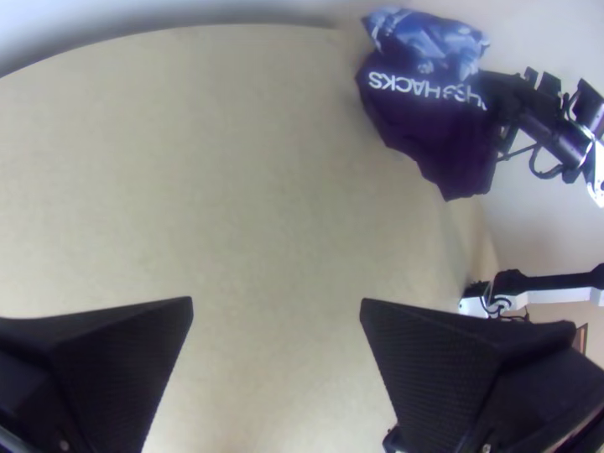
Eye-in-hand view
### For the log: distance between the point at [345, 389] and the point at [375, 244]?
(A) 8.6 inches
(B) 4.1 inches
(A) 8.6 inches

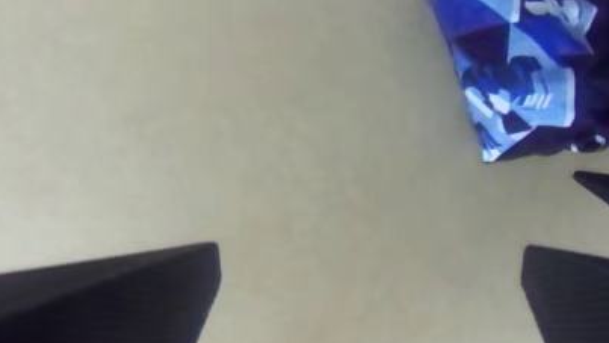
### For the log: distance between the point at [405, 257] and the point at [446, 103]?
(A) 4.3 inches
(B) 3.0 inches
(A) 4.3 inches

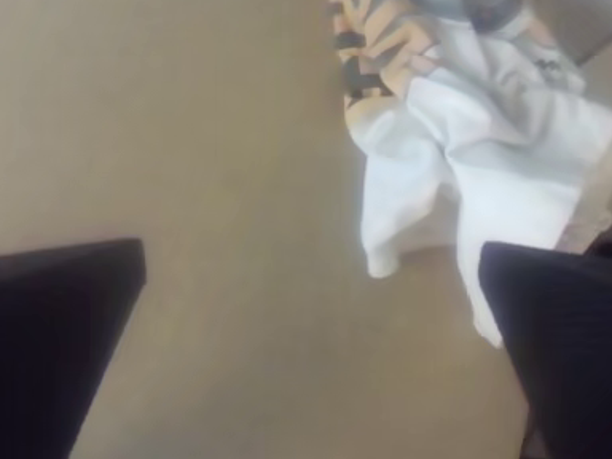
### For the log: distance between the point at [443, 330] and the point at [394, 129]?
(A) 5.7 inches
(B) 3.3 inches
(A) 5.7 inches

